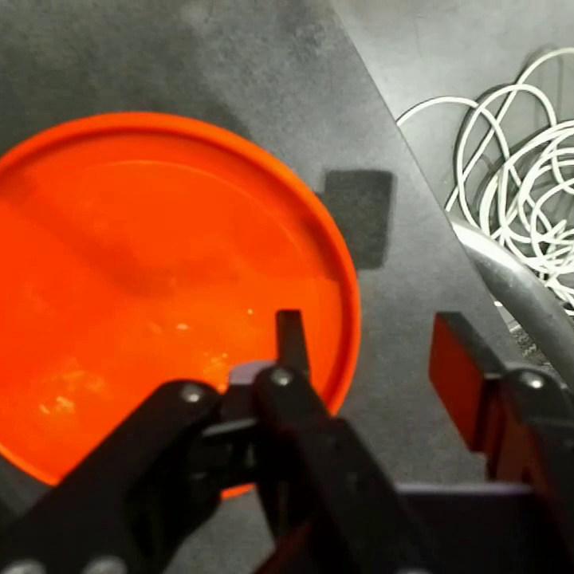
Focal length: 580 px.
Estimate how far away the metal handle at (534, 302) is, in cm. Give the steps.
Physical size ≈ 2.4 cm
Endpoints: (515, 319), (549, 291)
Size in the image = √((549 − 515)² + (319 − 291)²) = 44 px
Distance = focal length × physical size / size in the image = 580 × 2.4 / 44 = 31.6 cm
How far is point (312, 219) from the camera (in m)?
0.204
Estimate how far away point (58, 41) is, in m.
0.187
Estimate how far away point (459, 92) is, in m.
1.022
